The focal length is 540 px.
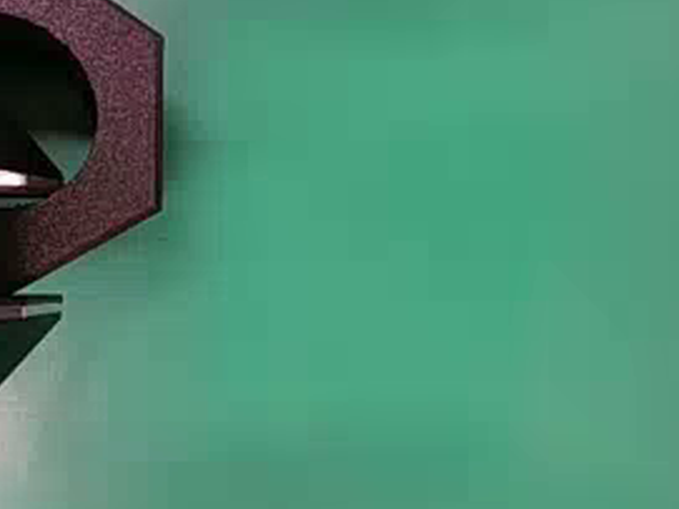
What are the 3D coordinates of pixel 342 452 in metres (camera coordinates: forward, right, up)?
(0.321, 0.000, -0.116)

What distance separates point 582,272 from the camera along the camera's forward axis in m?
0.350

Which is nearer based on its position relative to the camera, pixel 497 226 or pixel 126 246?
pixel 126 246

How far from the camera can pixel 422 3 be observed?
0.315 m

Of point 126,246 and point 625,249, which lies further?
point 625,249

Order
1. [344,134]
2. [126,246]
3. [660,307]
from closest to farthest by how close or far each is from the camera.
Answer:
[126,246]
[344,134]
[660,307]

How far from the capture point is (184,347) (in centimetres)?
29.5

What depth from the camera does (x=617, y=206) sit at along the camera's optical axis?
352 mm

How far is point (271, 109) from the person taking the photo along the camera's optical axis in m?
0.298

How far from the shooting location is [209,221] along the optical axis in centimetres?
29.3

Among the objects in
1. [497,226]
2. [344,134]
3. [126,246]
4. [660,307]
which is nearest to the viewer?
[126,246]

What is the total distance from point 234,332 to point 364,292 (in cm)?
7.8

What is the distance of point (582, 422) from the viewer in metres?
0.359

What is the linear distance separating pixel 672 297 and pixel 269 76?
0.288m

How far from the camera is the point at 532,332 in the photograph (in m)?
0.345

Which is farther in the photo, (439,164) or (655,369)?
(655,369)

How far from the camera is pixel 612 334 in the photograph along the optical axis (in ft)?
1.177

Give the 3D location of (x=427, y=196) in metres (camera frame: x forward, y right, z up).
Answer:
(0.323, 0.050, 0.034)

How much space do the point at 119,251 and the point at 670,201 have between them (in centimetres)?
33.6

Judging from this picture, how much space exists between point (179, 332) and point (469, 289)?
0.172 meters

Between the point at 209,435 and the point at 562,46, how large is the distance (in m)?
0.309

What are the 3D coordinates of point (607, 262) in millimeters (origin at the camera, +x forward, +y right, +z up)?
(354, 165, -5)

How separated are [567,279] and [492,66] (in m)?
0.137
